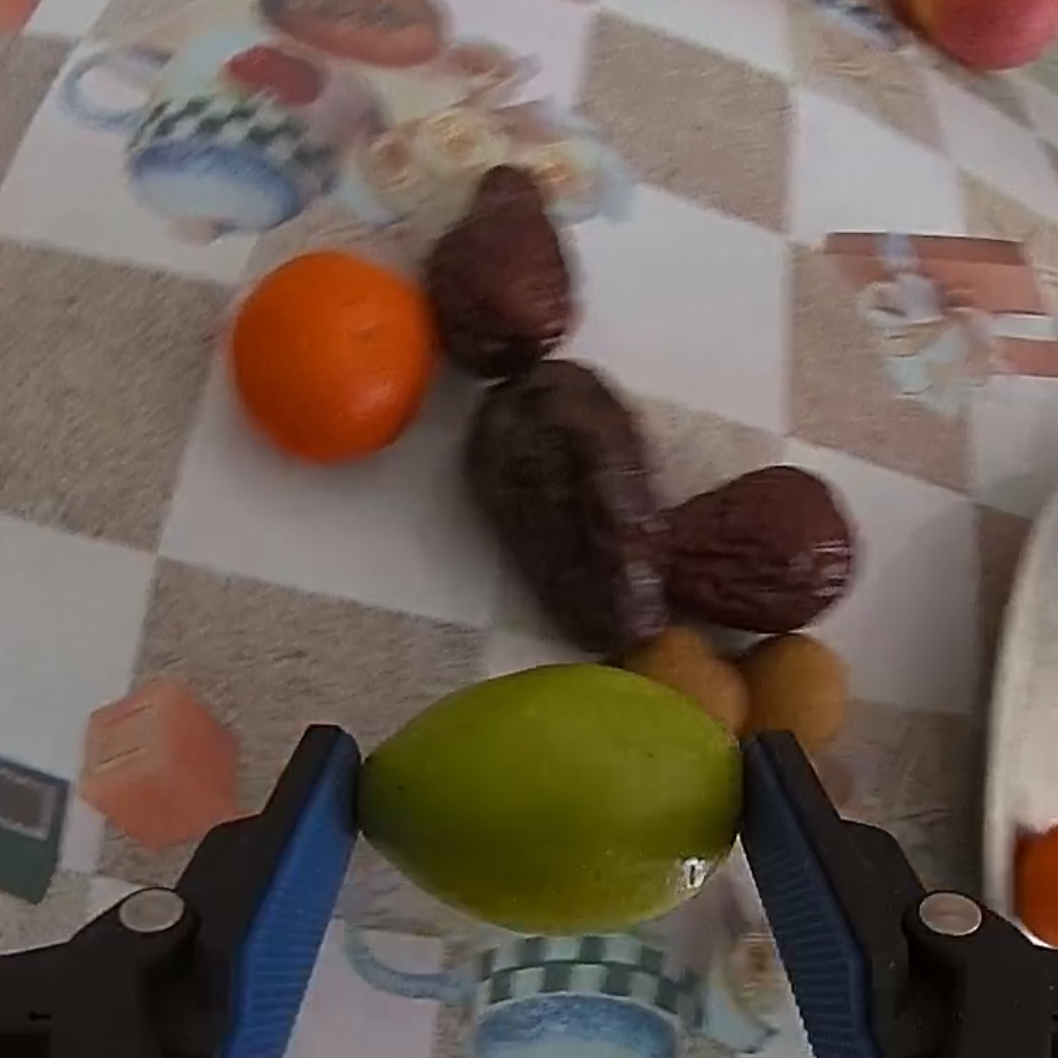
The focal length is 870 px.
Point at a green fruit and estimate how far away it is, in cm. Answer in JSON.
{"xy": [543, 799], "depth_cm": 10.1}
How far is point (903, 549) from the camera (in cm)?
20.9
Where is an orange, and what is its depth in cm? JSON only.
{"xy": [332, 346], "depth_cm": 14.4}
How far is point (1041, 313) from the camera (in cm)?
25.2
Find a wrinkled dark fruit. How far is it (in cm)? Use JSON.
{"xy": [552, 454], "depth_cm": 14.8}
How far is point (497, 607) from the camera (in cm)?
17.1
